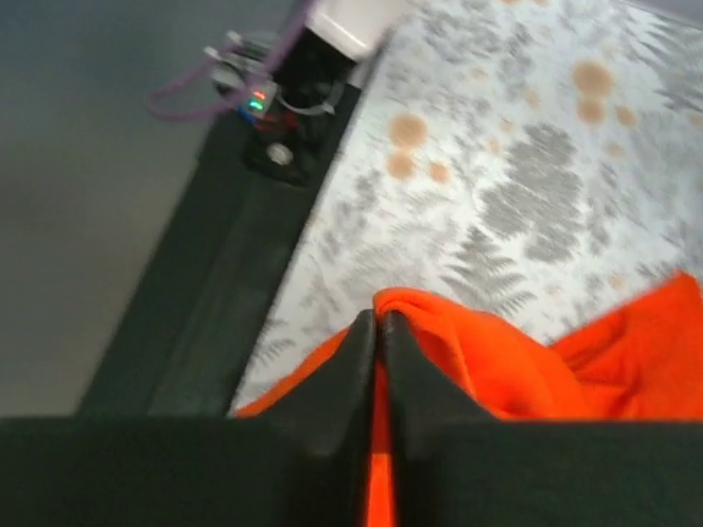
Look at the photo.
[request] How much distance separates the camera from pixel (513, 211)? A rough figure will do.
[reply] 559 mm
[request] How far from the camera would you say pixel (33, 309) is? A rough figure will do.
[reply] 521 mm
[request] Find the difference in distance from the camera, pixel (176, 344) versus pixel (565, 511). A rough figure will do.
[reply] 484 mm
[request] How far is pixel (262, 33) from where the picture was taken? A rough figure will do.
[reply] 609 mm
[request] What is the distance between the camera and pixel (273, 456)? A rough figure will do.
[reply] 42 mm
